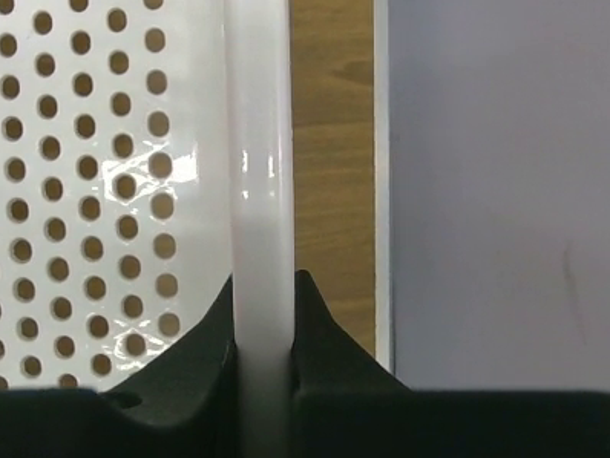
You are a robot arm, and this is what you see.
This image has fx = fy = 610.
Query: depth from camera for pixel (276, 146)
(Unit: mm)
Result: About 92 millimetres from the camera.
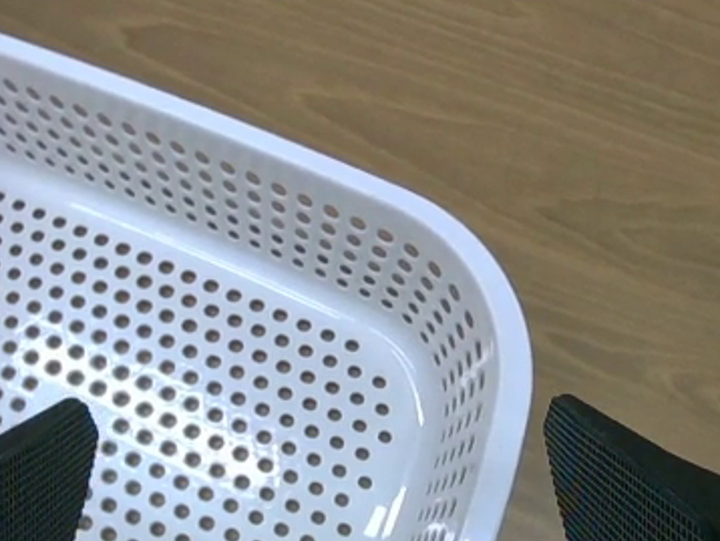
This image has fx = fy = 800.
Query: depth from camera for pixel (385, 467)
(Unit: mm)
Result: About 337 millimetres from the camera.
